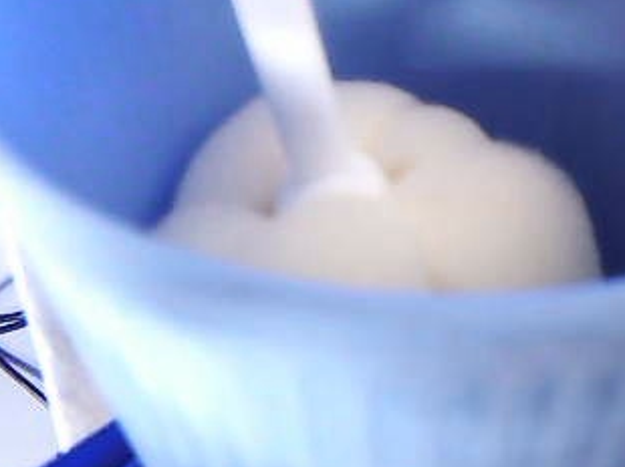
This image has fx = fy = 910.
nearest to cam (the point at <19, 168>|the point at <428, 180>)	the point at <19, 168>
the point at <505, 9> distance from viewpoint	11.4 cm
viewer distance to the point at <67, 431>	19.1 cm
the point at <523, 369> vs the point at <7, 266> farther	the point at <7, 266>
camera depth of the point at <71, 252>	6.4 cm
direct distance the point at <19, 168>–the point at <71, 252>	0.8 cm
